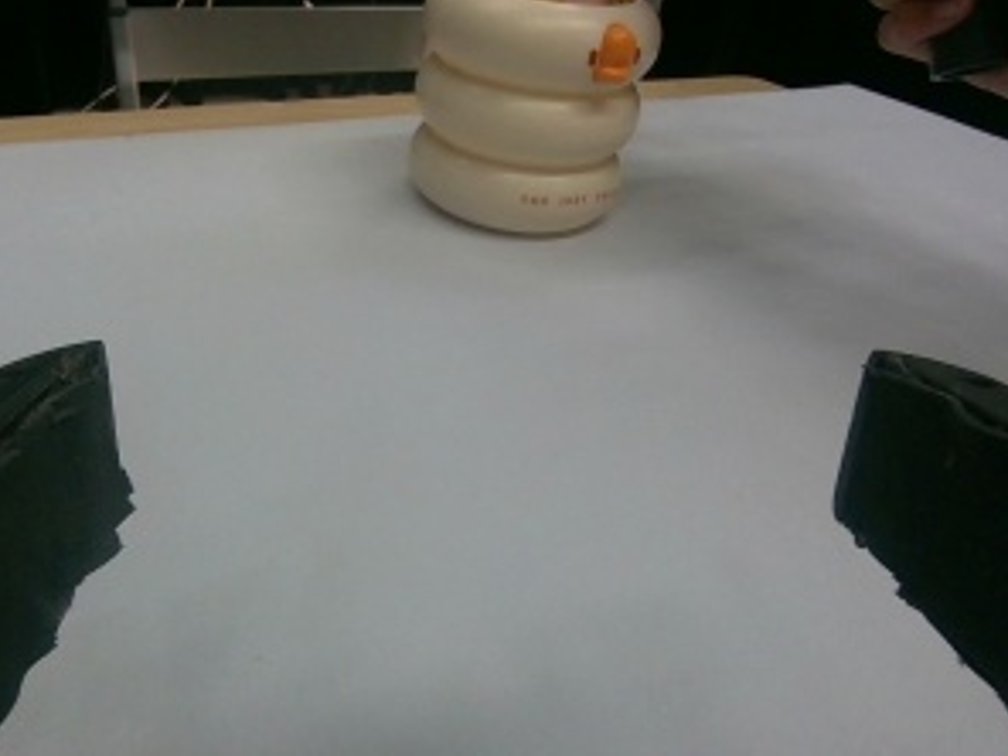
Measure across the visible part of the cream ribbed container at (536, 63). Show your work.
True span ≈ 9.7 cm
Opposite edges: (420, 75), (635, 127)
Span in pixels = √((635 - 420)² + (127 - 75)²) = 221 px
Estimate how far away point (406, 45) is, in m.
1.89
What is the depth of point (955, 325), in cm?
31.2
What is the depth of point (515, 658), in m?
0.17
